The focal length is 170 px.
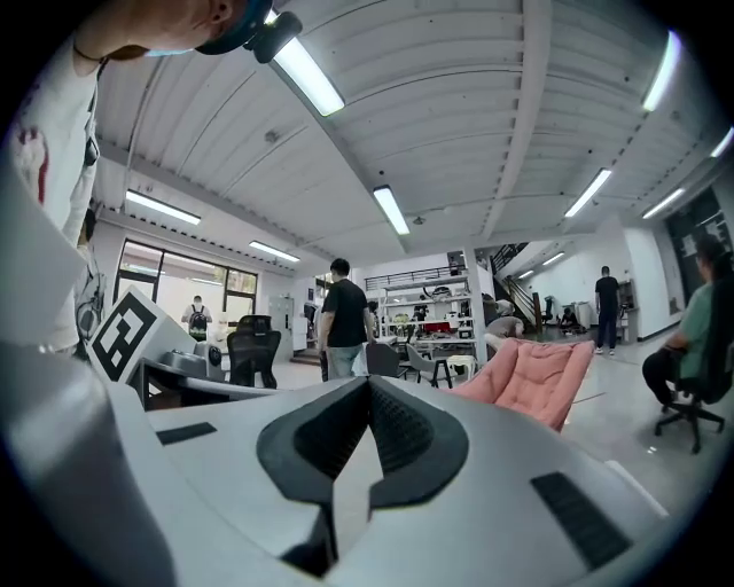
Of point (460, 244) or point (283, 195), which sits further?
point (460, 244)

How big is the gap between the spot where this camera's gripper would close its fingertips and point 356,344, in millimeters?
1657

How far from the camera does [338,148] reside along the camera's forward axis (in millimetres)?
1448

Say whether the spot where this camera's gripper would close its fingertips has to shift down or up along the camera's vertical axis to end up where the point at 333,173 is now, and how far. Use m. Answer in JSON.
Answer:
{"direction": "up", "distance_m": 1.564}

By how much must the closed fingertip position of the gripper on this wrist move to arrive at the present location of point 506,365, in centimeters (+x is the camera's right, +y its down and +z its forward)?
(85.7, 40.6, 76.3)

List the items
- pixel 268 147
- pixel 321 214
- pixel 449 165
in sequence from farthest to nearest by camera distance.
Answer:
pixel 321 214, pixel 449 165, pixel 268 147

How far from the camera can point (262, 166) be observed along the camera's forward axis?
65.47 inches

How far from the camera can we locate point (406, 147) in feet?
5.258

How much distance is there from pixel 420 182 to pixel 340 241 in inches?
85.90

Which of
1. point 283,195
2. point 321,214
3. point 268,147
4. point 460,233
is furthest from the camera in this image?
point 460,233

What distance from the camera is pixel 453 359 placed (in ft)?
8.664

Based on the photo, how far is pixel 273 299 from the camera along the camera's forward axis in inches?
174.38

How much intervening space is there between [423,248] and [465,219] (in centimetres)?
126.5

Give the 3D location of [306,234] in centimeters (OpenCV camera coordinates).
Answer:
(-132.0, -119.9, 341.7)

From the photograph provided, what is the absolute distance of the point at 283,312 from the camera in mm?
4656

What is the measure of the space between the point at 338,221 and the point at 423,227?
5.600 feet

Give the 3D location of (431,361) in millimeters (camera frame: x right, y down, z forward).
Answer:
(634, 719, 1652)

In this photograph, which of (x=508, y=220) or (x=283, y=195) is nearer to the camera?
(x=283, y=195)

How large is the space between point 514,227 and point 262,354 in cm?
498.4

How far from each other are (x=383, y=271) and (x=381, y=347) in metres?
2.863

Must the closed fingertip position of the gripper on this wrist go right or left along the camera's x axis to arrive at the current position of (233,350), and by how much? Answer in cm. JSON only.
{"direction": "left", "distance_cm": 114.8}

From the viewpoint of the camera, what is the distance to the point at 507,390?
2.561ft

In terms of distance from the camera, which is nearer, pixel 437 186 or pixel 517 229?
pixel 437 186

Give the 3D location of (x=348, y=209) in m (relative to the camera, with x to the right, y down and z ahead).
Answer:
(-0.362, -1.370, 2.708)

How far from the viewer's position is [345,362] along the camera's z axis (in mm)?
1704

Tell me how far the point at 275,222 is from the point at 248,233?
0.728 metres

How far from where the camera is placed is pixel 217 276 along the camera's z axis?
346.1 centimetres
